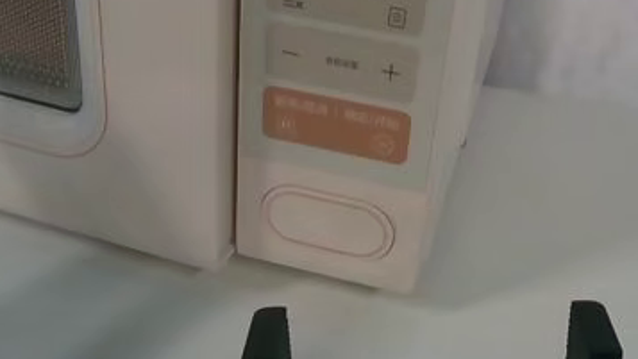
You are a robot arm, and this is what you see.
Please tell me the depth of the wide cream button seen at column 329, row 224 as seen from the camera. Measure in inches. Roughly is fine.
I'd estimate 12 in.

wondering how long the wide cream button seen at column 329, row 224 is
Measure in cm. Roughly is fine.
Approximately 6 cm.

